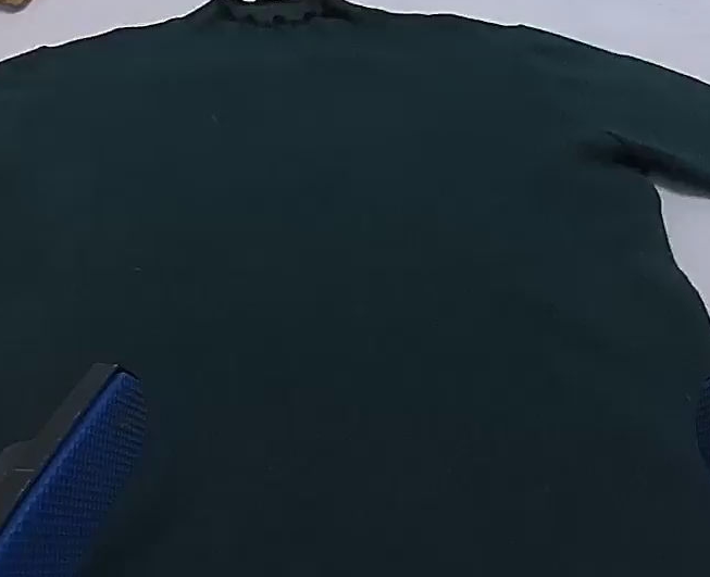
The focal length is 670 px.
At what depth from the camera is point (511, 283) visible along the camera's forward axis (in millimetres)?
440

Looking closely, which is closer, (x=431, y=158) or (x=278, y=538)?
(x=278, y=538)

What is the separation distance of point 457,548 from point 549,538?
4.9 cm

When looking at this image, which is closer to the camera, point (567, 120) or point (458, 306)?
point (458, 306)

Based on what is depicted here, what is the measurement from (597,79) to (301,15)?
305mm

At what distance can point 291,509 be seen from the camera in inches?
13.41

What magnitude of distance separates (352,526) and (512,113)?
0.370 metres

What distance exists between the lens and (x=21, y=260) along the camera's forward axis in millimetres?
453

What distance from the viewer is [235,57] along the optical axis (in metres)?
0.614

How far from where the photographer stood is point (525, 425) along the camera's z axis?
373 mm

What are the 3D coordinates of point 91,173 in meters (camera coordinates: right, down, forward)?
(-0.212, -0.087, 0.513)

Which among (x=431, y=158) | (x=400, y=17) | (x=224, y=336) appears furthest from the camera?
(x=400, y=17)

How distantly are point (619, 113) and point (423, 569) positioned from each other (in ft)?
1.397

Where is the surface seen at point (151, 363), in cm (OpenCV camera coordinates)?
(-12.3, 4.7, 39.8)

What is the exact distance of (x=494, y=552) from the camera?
0.325 metres

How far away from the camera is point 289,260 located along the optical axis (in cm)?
45.3

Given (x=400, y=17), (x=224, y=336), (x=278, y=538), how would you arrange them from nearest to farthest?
1. (x=278, y=538)
2. (x=224, y=336)
3. (x=400, y=17)

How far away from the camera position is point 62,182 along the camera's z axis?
19.87 inches

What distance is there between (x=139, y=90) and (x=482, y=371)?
398 mm

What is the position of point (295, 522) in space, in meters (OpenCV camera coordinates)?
(-0.032, 0.121, 0.337)

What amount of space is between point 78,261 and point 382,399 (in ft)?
0.765

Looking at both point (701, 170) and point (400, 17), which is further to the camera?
point (400, 17)

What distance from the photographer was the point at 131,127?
54.7cm
